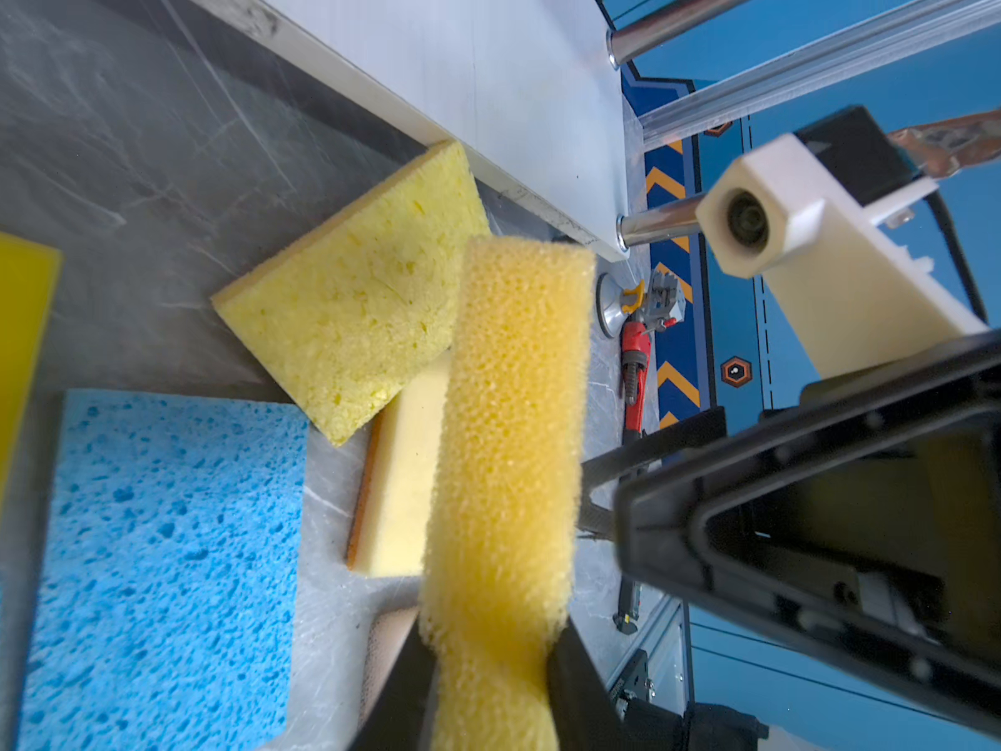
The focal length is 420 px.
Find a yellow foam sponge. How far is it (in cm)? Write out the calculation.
Position in the image: (505, 496)
Edge pixels: (435, 490), (576, 503)
Size in the image = √((576 - 435)² + (503 - 490)²) = 142 px
True size ≈ 2.6 cm
Depth = focal length · true size / size in the image = 420 · 2.6 / 142 = 7.7 cm
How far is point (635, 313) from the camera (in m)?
0.546
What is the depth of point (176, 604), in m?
0.140
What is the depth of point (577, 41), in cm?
32.1
